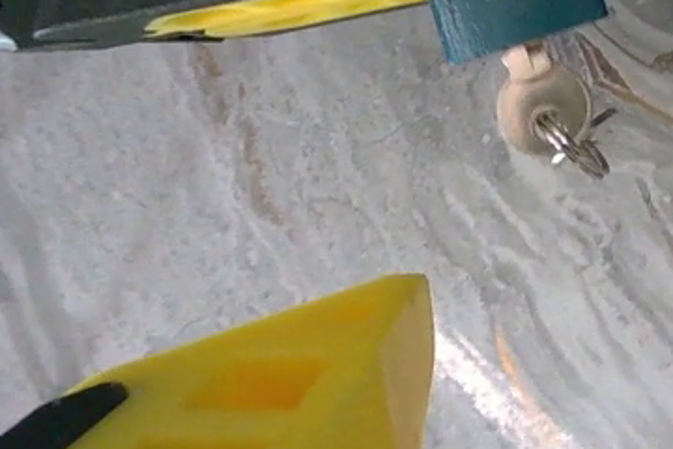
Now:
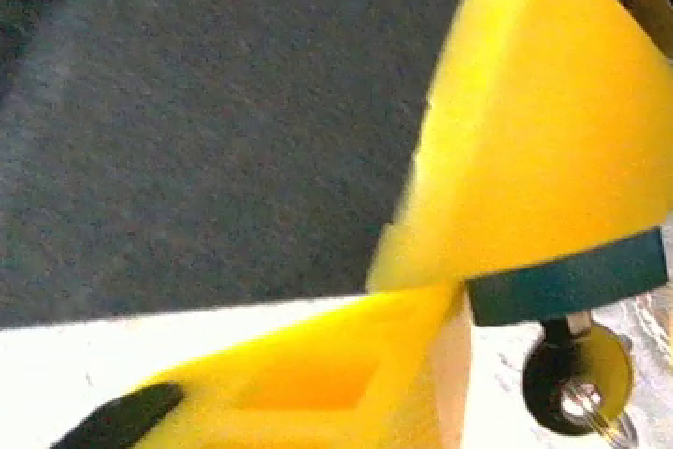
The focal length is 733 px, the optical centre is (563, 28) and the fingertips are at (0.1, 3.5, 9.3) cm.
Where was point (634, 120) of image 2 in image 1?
out of view
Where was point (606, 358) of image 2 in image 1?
[566, 87]
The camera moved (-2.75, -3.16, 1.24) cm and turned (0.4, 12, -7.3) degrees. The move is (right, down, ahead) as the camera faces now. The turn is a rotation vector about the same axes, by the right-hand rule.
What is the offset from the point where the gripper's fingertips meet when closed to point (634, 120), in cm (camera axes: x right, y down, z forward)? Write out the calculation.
Match in image 1: out of view, so can't triangulate
Depth ≈ 7.6 cm
Right of the camera = (x − centre x) × depth ÷ focal length = (634 − 563) × 7.6 ÷ 733 = 0.7 cm
Down from the camera = (y − centre y) × depth ÷ focal length = (120 − 28) × 7.6 ÷ 733 = 1.0 cm
Offset = (right, down, depth) − fingertips = (0.7, 1.0, 7.6) − (0.1, 3.5, 9.3) = (0.6, -2.5, -1.7) cm
Between the fingers? no
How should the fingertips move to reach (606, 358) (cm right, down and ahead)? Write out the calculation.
Match in image 1: (566, 87)
Lens distortion: small
Without the rotation = (566, 87) rotated by (-0.4, -12, 7.3) degrees = (403, 83)
Disparity in y = 83 − 358 = -275 px
Pixels from centre = 83 − 28 = 55 px
Depth = (focal length × move down − pixels from centre × move ahead) ÷ disparity = (733 × (-3.16) − 55 × 1.24) ÷ (-275) = (-2316.28 − 68.2) ÷ (-275) = -2384.48 ÷ (-275) = 8.7 cm
Right of the camera = (x − centre x) × depth ÷ focal length = (606 − 563) × 8.7 ÷ 733 = 0.5 cm
Down from the camera = (y − centre y) × depth ÷ focal length = (358 − 28) × 8.7 ÷ 733 = 3.9 cm
Offset = (right, down, depth) − fingertips = (0.5, 3.9, 8.7) − (0.1, 3.5, 9.3) = (0.4, 0.4, -0.6) cm
Between the fingers? yes
